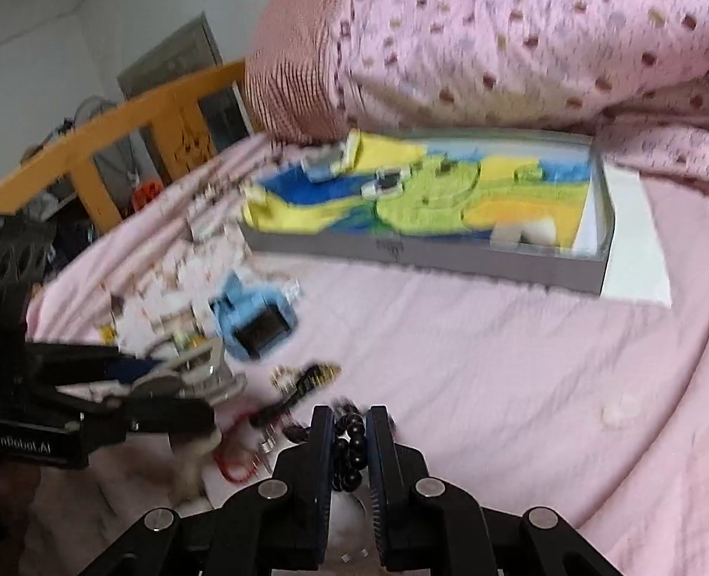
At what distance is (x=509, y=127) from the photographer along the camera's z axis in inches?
15.87

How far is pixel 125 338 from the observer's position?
32.1cm

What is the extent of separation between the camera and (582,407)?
160 millimetres

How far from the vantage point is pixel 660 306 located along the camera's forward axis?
190 mm

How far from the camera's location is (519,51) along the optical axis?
1.044 ft

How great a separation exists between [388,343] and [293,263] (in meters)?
0.149

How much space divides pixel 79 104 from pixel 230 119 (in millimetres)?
1054

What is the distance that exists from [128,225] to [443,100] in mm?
487

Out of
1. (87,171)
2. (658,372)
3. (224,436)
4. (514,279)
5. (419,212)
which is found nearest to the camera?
(658,372)

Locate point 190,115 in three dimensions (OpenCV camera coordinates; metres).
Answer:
(-0.321, -0.350, 0.625)

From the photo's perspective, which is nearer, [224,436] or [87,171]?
[224,436]

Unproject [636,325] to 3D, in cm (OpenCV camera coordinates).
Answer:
(18.2, 1.9, 18.7)

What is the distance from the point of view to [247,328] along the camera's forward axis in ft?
0.801

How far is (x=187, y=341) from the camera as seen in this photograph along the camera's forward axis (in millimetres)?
282

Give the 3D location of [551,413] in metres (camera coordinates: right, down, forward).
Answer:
(0.103, 0.063, 0.164)

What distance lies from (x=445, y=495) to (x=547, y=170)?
399 millimetres

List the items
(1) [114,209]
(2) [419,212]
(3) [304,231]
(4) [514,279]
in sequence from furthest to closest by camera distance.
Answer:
(1) [114,209] → (2) [419,212] → (3) [304,231] → (4) [514,279]

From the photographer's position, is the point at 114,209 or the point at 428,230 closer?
the point at 428,230

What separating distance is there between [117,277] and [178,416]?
0.354m

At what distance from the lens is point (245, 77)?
2.021 ft

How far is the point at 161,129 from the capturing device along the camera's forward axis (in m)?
0.580

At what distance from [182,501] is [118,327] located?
0.799ft

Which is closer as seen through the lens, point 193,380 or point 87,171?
point 193,380
